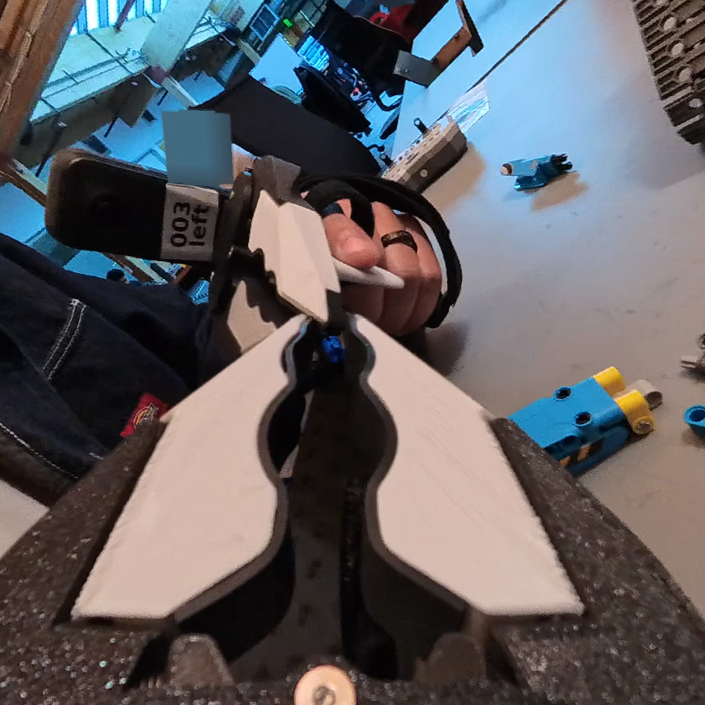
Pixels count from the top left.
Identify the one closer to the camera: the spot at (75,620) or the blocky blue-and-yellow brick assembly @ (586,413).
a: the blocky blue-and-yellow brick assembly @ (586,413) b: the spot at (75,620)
b
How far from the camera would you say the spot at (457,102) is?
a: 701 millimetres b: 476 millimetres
a
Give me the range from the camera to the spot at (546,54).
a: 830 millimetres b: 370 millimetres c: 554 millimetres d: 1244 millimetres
c
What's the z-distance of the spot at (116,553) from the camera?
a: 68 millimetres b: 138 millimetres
a
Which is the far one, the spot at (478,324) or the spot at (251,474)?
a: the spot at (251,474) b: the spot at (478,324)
b
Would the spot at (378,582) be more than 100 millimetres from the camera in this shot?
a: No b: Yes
a
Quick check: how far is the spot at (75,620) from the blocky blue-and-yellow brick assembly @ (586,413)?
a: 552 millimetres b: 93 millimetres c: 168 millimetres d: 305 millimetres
c
